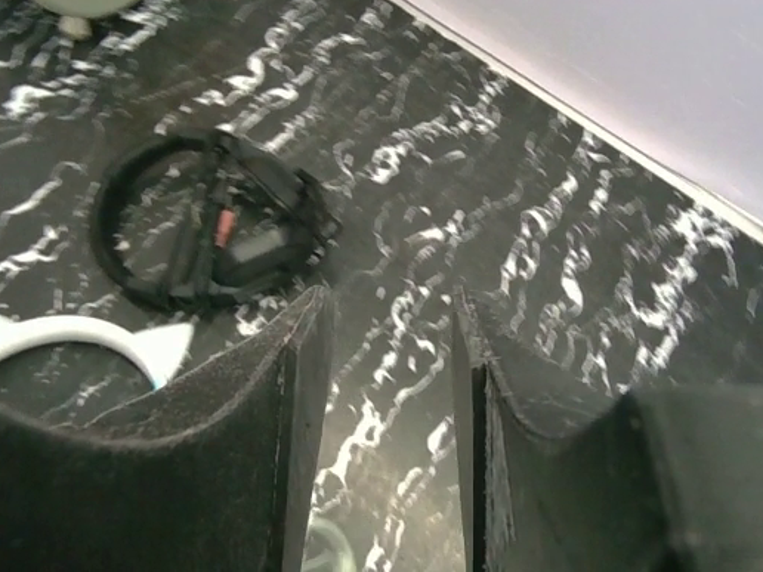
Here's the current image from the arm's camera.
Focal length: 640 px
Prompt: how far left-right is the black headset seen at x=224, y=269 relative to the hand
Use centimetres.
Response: left by 14.4

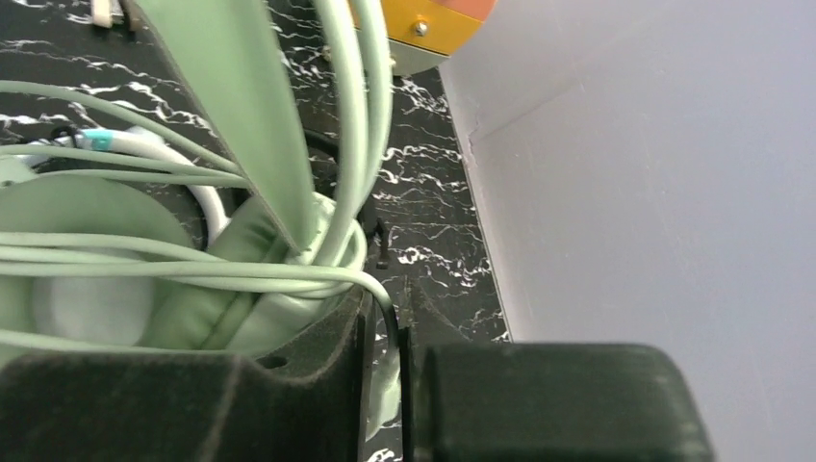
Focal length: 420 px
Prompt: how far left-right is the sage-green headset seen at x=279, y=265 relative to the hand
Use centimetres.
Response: left by 3.3

